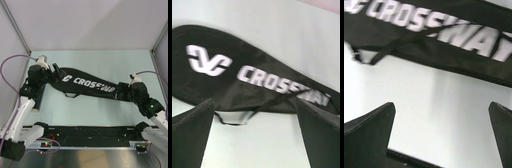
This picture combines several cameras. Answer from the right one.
camera distance difference the spot at pixel (415, 80) vs the bag seen at (474, 40) (mm):
96
range the spot at pixel (421, 44) to the bag seen at (474, 40) (mm):
115
the spot at pixel (365, 127) compared to the spot at pixel (474, 50), nearer:
spot at pixel (365, 127)
further back: the spot at pixel (359, 85) or the spot at pixel (421, 44):
spot at pixel (359, 85)
